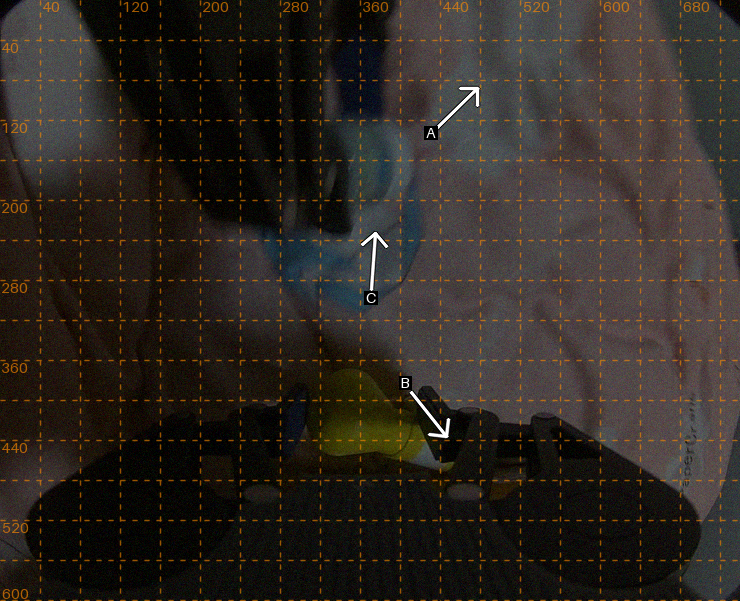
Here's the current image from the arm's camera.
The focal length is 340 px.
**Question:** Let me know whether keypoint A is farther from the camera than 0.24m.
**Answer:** No

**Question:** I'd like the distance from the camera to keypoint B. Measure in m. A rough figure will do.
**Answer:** 0.10m

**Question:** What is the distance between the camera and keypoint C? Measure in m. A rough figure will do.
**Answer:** 0.17m

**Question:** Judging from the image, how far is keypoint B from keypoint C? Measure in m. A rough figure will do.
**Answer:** 0.11m

